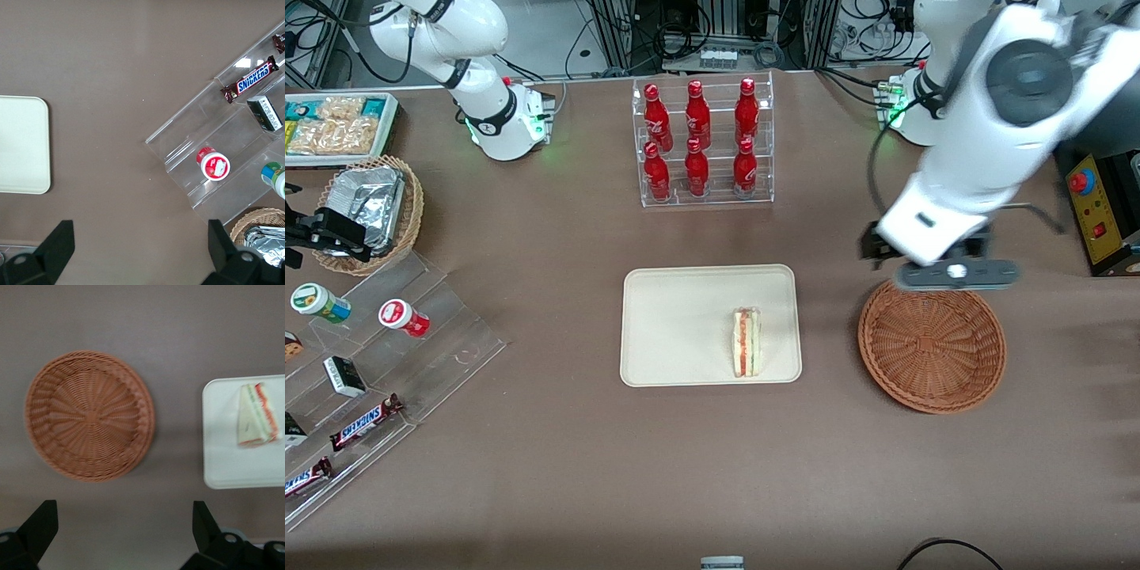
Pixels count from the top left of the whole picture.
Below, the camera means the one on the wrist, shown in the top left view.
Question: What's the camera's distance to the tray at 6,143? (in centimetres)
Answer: 65 cm

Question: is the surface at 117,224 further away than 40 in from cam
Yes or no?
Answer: no

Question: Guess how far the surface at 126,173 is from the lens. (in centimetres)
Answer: 63 cm

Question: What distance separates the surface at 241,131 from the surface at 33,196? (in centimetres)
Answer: 58 cm

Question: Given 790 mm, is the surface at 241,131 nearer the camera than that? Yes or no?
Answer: yes

